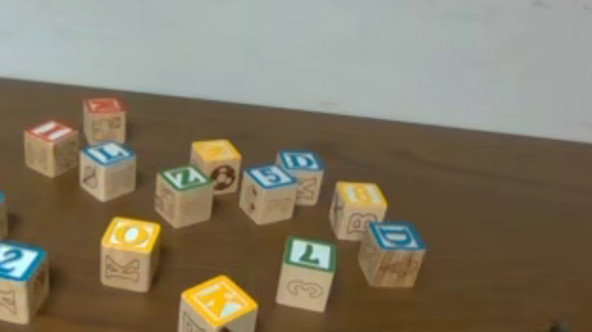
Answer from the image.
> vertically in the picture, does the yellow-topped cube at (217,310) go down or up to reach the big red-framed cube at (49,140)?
up
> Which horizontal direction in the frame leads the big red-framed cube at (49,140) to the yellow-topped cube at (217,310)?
right
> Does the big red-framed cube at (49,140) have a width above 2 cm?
yes
